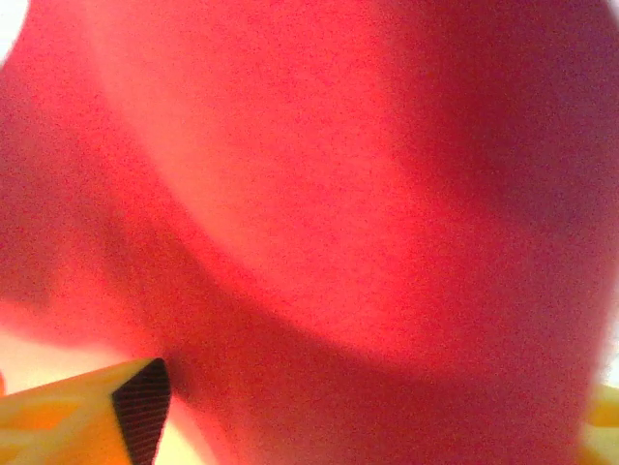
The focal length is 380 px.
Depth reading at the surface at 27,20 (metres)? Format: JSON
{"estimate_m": 0.091}

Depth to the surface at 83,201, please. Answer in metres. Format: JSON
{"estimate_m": 0.099}

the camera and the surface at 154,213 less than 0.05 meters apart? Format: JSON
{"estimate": false}

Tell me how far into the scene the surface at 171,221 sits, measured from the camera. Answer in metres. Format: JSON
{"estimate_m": 0.095}

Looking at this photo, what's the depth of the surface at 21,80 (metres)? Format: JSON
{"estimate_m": 0.095}

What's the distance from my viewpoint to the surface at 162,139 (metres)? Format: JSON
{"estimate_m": 0.092}

